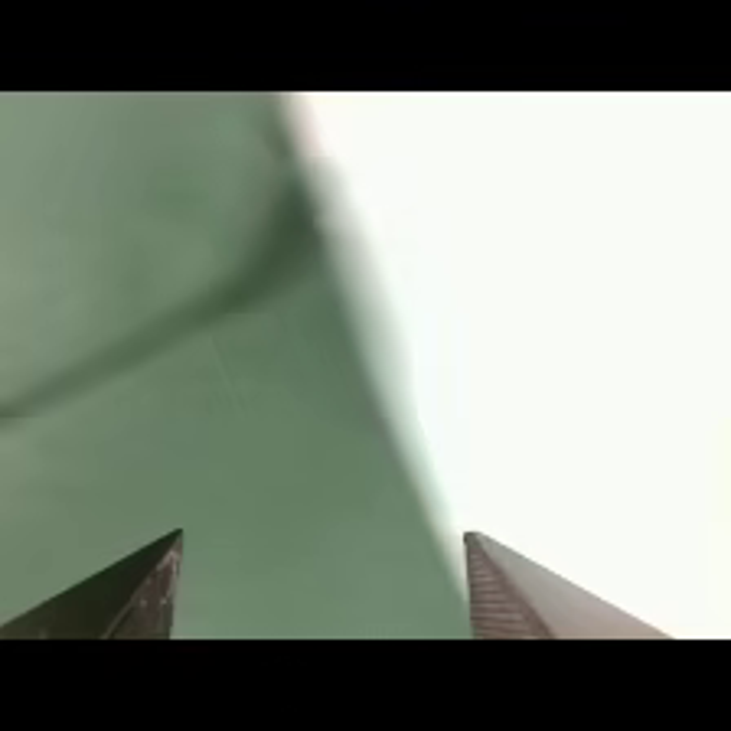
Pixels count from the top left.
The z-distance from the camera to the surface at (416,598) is 27.9 cm.
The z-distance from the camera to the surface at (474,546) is 18.6 cm.
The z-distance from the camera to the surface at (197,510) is 32.7 cm.
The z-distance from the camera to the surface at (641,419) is 21.8 cm.
